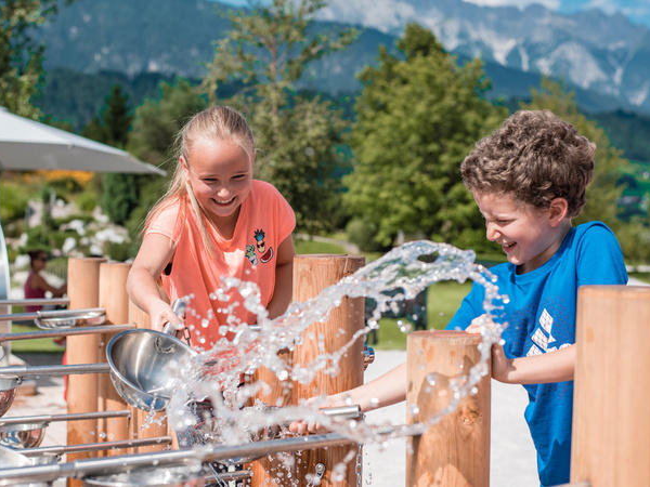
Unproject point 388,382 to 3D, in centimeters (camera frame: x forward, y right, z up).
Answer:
(151, 13, -29)

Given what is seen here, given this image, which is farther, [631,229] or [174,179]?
[631,229]

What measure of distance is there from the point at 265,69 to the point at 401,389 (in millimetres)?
17633

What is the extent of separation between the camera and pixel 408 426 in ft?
4.00

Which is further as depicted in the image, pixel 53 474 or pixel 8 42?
pixel 8 42

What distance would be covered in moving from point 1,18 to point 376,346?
1282cm

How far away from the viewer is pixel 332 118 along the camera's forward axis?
17839 millimetres

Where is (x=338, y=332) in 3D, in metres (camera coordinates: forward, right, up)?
(1.75, 0.03, -0.22)

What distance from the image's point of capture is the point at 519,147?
183 cm

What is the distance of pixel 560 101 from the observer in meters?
23.4

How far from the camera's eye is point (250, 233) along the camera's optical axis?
8.42 feet

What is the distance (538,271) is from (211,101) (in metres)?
16.6

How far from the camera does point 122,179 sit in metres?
29.7

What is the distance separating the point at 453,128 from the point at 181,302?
24021 mm

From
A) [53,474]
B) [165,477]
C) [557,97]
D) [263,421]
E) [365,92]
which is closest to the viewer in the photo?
[53,474]

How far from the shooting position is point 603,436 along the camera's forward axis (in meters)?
1.07

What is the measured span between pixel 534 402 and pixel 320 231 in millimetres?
16024

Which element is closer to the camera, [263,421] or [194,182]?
[263,421]

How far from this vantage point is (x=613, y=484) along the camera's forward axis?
3.50 ft

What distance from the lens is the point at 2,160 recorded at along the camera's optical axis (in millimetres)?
8820

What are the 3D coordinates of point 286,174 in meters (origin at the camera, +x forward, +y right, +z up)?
(17.09, -0.93, 1.66)

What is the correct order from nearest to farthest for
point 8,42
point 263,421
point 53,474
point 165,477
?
point 53,474
point 165,477
point 263,421
point 8,42

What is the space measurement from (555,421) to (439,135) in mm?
24101
